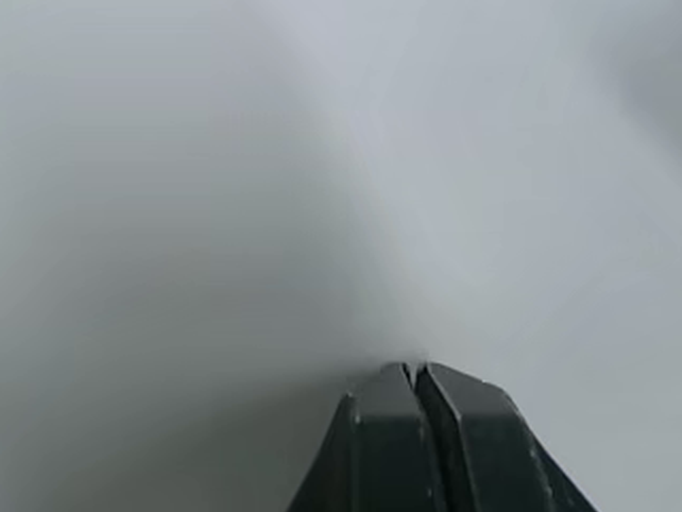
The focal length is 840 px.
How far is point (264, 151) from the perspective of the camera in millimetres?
109

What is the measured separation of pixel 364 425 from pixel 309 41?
62 mm

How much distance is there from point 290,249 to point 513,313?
1.15 inches

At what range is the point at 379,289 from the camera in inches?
4.13

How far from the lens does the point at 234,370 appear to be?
3.85 inches

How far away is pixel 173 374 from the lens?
9.6 cm

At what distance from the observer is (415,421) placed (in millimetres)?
73

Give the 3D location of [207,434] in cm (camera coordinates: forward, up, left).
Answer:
(9.4, -2.0, 1.5)

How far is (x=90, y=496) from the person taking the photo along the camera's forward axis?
0.09 meters

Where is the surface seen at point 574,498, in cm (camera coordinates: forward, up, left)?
(6.8, -2.0, -2.0)

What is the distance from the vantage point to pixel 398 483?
2.63 inches

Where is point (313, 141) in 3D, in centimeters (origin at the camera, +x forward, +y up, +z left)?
(11.1, 1.5, 0.4)

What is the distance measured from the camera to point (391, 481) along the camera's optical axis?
0.220ft

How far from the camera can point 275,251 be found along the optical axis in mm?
105
